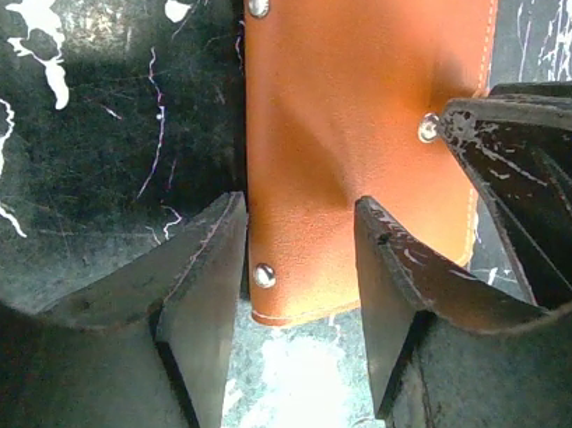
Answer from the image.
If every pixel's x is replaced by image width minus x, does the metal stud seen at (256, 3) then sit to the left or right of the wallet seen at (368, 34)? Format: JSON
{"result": "right"}
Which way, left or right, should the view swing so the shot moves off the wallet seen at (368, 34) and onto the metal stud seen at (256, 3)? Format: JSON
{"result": "left"}
